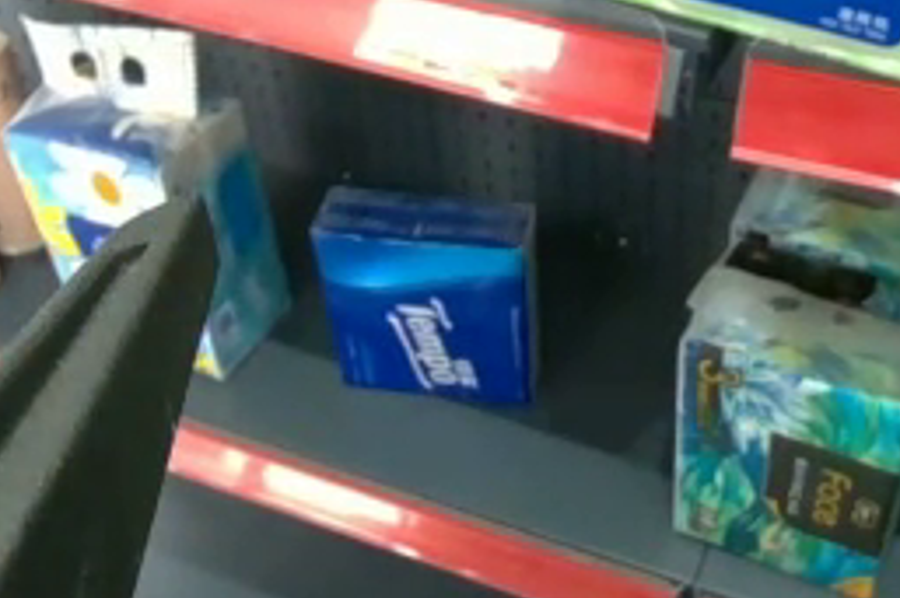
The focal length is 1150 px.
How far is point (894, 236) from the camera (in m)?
0.68
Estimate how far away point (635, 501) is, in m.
0.80
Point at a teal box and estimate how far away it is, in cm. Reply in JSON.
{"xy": [800, 368], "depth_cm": 61.3}
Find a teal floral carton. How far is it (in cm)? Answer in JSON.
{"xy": [894, 239], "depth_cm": 67.6}
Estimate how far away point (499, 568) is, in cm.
79.1
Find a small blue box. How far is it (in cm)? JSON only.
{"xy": [425, 257], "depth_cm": 77.7}
